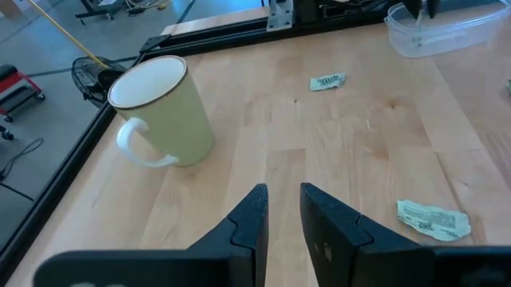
1. how do i move the hand so it points straight at the mug at <153, 94>, left/right and up/down
Reply in plain English.
For a straight-on approach to the mug at <153, 94>, shift the end effector 12.1cm left and 1.4cm up.
2. Teleop check — nudging the hand 24cm forward, would it still be short of the mug at <153, 94>? (Y/N)
N
